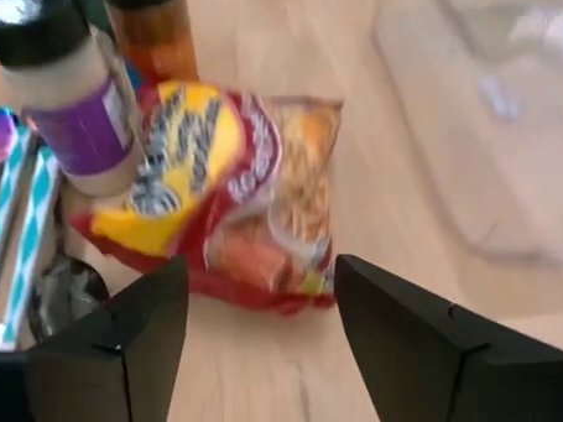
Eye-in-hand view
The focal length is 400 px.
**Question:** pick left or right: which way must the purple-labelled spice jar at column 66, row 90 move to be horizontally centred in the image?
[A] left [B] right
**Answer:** B

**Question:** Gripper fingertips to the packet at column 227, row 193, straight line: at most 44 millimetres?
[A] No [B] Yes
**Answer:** A

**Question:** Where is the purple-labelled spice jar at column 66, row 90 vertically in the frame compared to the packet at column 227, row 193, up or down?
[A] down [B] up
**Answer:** B

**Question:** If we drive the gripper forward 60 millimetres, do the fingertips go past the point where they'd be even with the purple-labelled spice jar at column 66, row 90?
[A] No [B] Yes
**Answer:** A

